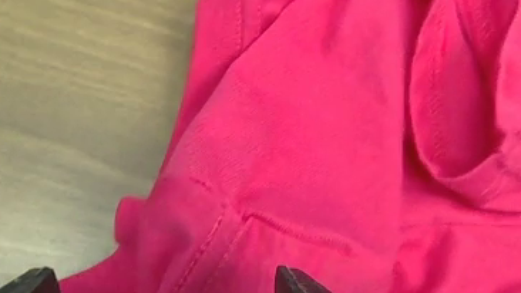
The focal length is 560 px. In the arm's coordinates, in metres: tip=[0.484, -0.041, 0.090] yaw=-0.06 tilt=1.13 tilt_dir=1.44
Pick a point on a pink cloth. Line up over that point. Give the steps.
Pink cloth: pixel (406, 128)
Spot straight below the gripper: (159, 288)
Gap right in the image ≈ 0.099 m
Gap up in the image ≈ 0.066 m
Image right, in the arm's axes = (cos(yaw), sin(yaw)) = (cos(-0.06), sin(-0.06)) = (0.998, -0.060)
Image up, in the arm's axes = (-sin(yaw), cos(yaw)) = (0.060, 0.998)
Move = gap right × image right + gap up × image up = 0.099 × (0.998, -0.060) + 0.066 × (0.060, 0.998) = (0.103, 0.060) m
New position = tip + move = (0.484, -0.041) + (0.103, 0.060) = (0.587, 0.019) m
Distance to move = √(0.103² + 0.060²) = 0.119 m
Lined up before the move (within 0.02 m)? 0.119 ≥ 0.02, so no
